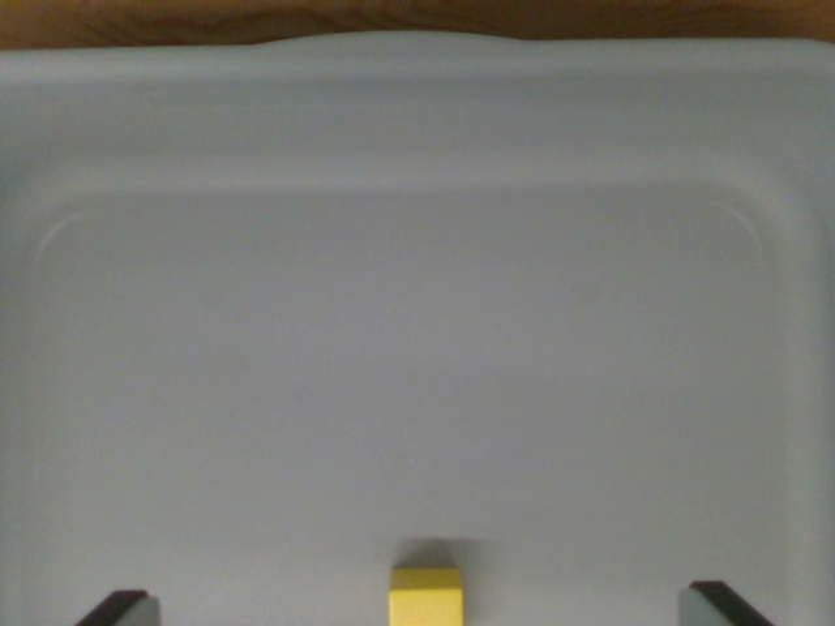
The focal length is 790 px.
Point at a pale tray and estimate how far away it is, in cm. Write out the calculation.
Position in the image: (418, 326)
Opposite edges: (417, 34), (417, 558)
Apparent size = 558 − 34 = 524 px
Physical size ≈ 32.8 cm
Depth = focal length × physical size ÷ apparent size = 790 × 32.8 ÷ 524 = 49.5 cm
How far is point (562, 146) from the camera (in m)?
0.530
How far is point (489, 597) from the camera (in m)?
0.519
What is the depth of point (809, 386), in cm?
52.7
